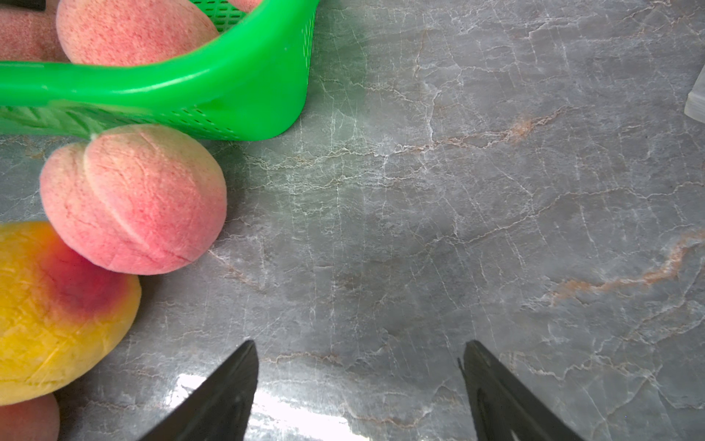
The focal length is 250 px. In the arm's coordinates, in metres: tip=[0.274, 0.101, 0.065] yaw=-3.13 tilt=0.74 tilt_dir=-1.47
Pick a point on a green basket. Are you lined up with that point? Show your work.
Green basket: pixel (228, 90)
Where the gripper would land if lowered vertically: (364, 332)
Offset right in the picture ≈ -0.045 m
Offset up in the picture ≈ 0.087 m
Picture right, in the arm's axes = (cos(yaw), sin(yaw)) = (cos(-3.13), sin(-3.13)) = (-1.000, -0.012)
Picture up, in the arm's axes = (-sin(yaw), cos(yaw)) = (0.012, -1.000)
Move = offset right × picture right + offset up × picture up = -0.045 × (-1.000, -0.012) + 0.087 × (0.012, -1.000) = (0.046, -0.086) m
Target = tip + move = (0.274, 0.101) + (0.046, -0.086) = (0.320, 0.015) m
Length of the move = √(0.046² + (-0.086)²) = 0.098 m
Lined up (within 0.02 m)? 0.098 ≥ 0.02, so no
